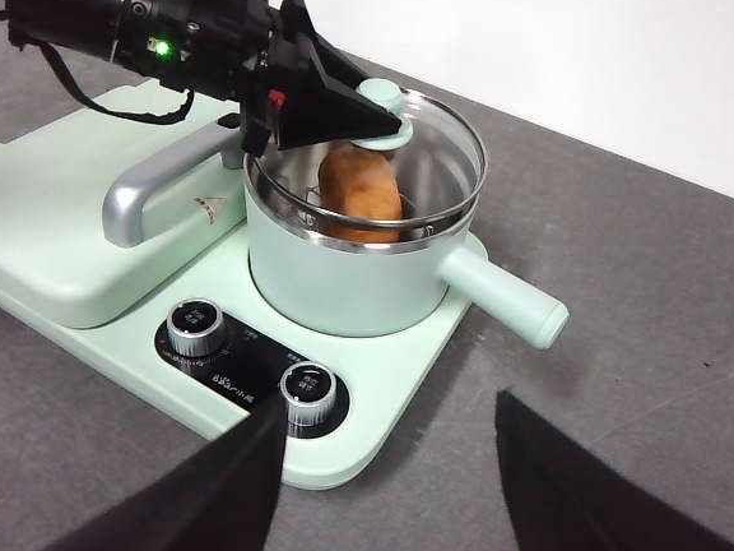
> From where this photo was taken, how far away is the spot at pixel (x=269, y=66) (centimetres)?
About 30.1 cm.
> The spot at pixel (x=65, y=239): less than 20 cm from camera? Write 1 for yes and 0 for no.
0
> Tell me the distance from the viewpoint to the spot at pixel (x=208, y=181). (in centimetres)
About 42.1 cm.
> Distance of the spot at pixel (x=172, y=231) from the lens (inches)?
About 15.6 in.
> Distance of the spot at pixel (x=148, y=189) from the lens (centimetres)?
About 36.9 cm.
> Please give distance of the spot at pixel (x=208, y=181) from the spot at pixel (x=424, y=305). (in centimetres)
About 18.0 cm.
